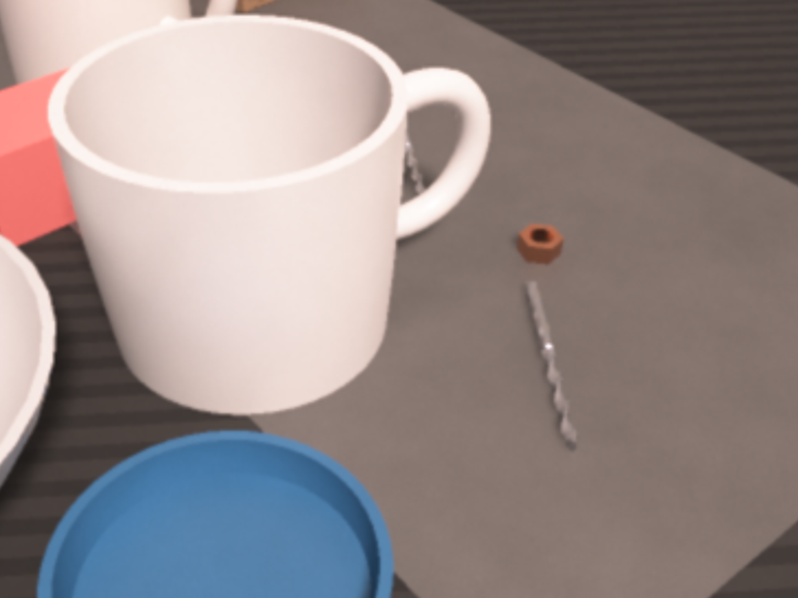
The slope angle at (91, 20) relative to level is 90 deg.
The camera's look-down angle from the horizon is 40 deg.
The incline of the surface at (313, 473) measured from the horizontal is 80 deg.
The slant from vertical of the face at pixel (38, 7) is 0 deg.
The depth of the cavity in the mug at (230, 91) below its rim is 7.1 cm.
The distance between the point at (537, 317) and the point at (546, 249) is 3.2 cm.
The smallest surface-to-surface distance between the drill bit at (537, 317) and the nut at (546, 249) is 1.4 cm.
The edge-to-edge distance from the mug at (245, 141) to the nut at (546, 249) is 2.6 cm.
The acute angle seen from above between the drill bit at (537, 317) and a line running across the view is 86 deg.
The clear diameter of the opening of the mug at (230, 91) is 8.3 cm.
